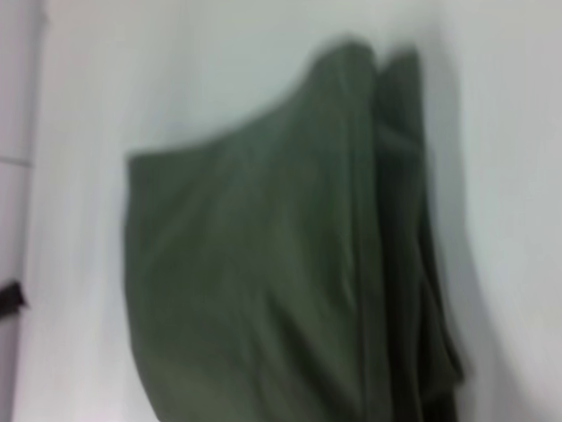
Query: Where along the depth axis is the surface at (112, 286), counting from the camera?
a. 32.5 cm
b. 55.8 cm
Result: b
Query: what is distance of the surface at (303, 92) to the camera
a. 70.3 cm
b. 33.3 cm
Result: b
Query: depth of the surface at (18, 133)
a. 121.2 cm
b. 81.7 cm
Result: b
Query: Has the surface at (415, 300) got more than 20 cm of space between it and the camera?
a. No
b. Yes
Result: b
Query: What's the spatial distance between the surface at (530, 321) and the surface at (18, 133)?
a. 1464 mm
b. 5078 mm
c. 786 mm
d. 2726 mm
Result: c
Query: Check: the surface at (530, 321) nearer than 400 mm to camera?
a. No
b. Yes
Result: b
